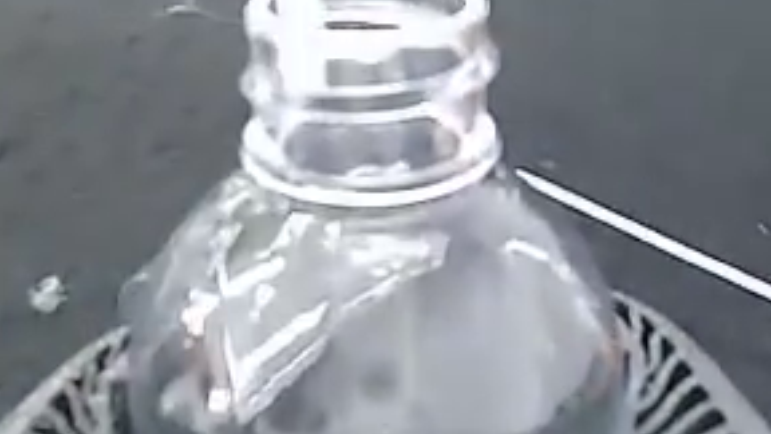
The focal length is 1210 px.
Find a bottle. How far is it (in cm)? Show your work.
Location: (378, 368)
Edge pixels: (129, 372), (627, 372)
Size in pixels = 627 - 129 = 498 px
Actual size ~ 4.4 cm
Distance from the camera = focal length * actual size / size in pixels = 1210 * 4.4 / 498 = 10.7 cm
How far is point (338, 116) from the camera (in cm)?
9.6
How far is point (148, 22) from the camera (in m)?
0.420
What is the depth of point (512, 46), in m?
0.390
